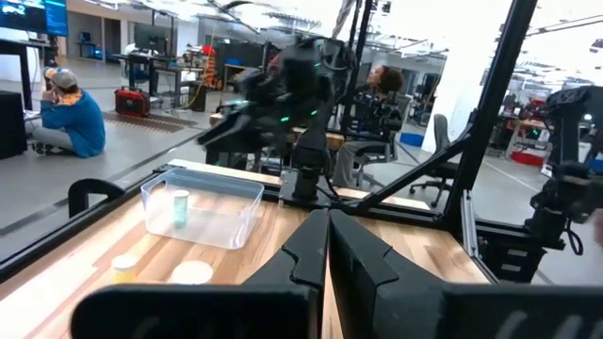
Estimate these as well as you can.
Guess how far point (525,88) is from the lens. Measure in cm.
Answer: 476 centimetres.
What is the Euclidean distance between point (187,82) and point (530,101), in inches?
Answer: 215 inches.
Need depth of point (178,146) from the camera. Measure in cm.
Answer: 369 centimetres.
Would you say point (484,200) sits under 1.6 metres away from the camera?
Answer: No.
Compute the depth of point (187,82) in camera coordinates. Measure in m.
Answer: 4.89 metres.
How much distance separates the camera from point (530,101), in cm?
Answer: 475 centimetres.
